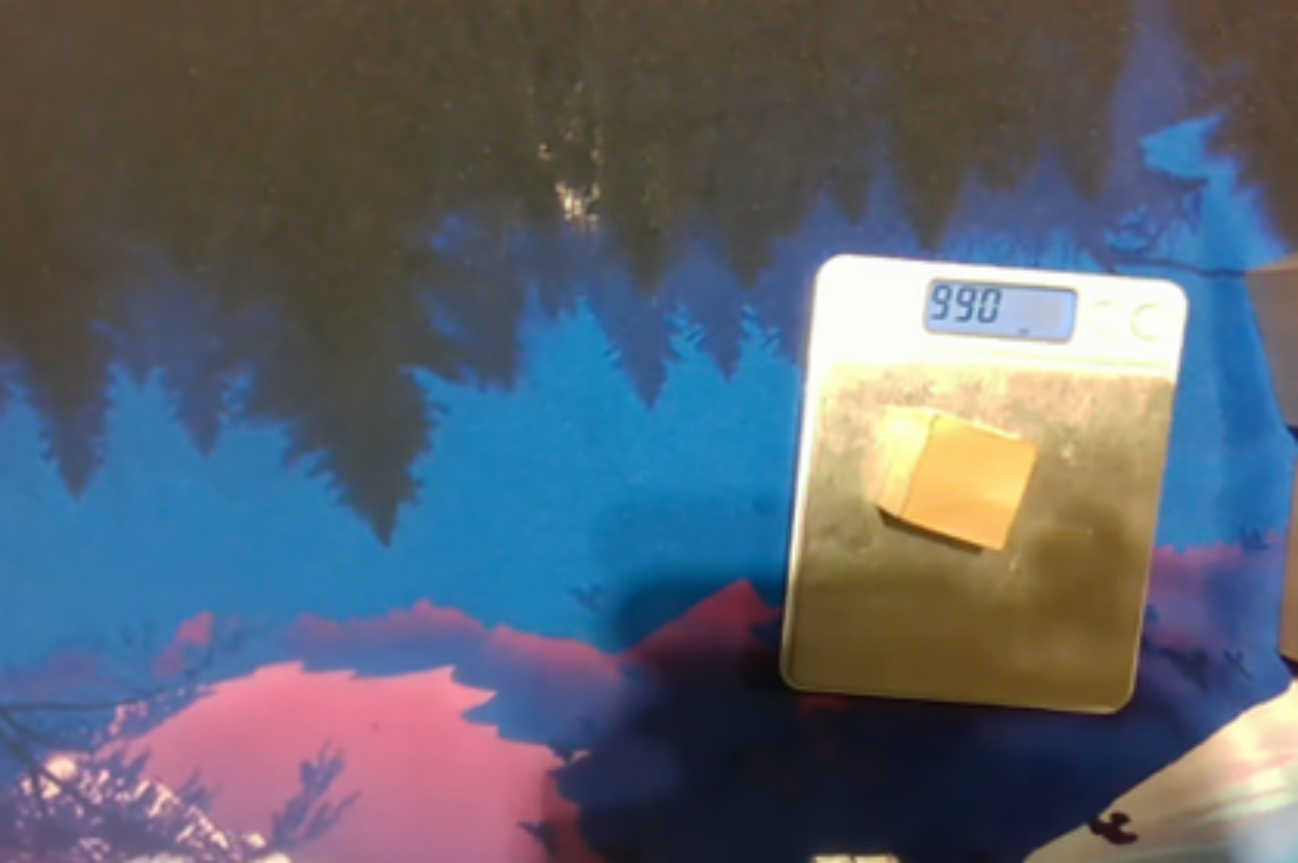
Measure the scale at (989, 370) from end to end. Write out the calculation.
Real span ≈ 12.6 cm
Edges: (963, 701), (1002, 268)
Span in the image = √((1002 − 963)² + (701 − 268)²) = 435 px
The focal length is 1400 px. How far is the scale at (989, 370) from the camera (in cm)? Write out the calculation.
Distance from the camera = focal length × real span / span in the image = 1400 × 12.6 / 435 = 40.6 cm
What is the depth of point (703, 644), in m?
0.425
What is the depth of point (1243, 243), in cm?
40.9
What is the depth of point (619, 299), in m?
0.409
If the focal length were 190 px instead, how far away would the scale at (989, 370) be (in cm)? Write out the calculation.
Distance from the camera = focal length × real span / span in the image = 190 × 12.6 / 435 = 5.5 cm
